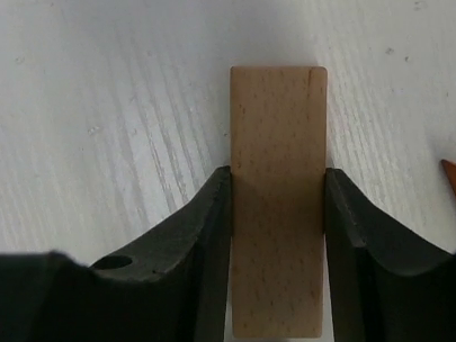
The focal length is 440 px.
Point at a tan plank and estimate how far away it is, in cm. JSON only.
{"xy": [278, 105], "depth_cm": 13.5}
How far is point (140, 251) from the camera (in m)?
0.079
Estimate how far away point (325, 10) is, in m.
0.146
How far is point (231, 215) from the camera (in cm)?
11.1
